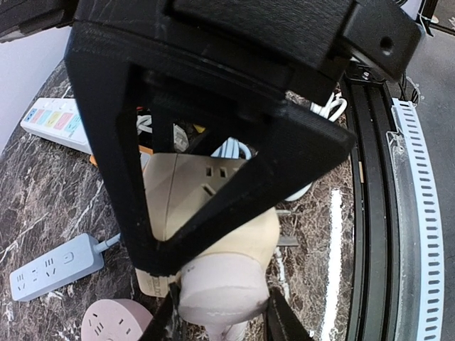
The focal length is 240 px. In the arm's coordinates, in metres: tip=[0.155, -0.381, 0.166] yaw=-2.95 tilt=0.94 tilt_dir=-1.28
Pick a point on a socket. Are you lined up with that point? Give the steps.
Socket: at (75, 259)
Spot straight below the gripper: (227, 300)
Gap right in the image ≈ -0.199 m
Gap up in the image ≈ 0.033 m
Image right, in the arm's axes = (cos(yaw), sin(yaw)) = (cos(-2.95), sin(-2.95)) = (-0.982, -0.190)
Image up, in the arm's axes = (-sin(yaw), cos(yaw)) = (0.190, -0.982)
Move = gap right · image right + gap up · image up = -0.199 · (-0.982, -0.190) + 0.033 · (0.190, -0.982) = (0.202, 0.005) m
Target = tip + move = (0.155, -0.381) + (0.202, 0.005) = (0.357, -0.376) m
Distance to move = √(0.202² + 0.005²) = 0.202 m
Lined up (within 0.02 m)? 0.202 ≥ 0.02, so no
